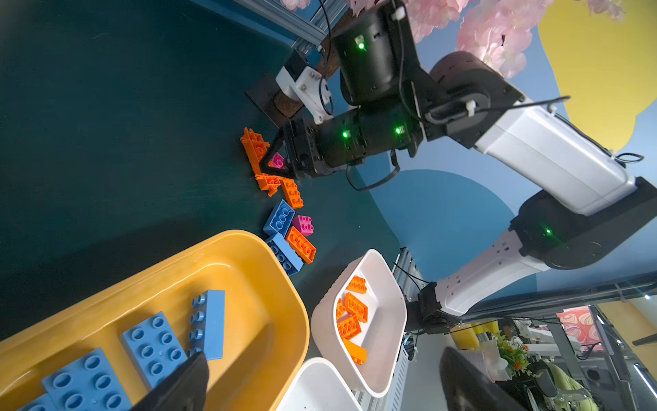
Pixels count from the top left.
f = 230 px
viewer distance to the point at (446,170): 0.69 m
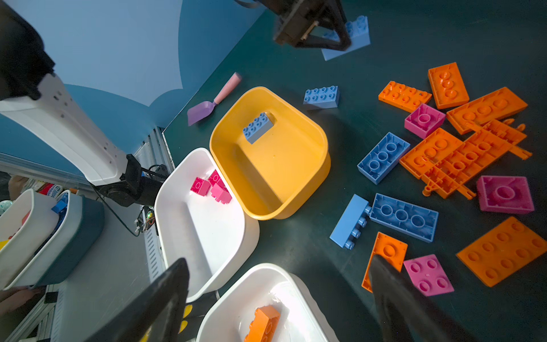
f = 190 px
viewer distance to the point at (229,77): 0.60 m
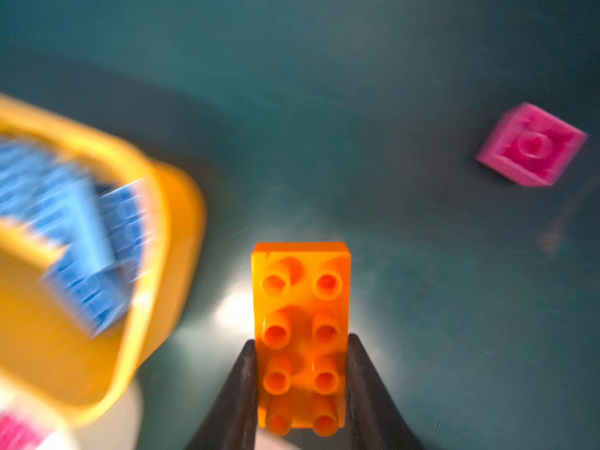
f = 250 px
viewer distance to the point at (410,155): 0.18 m
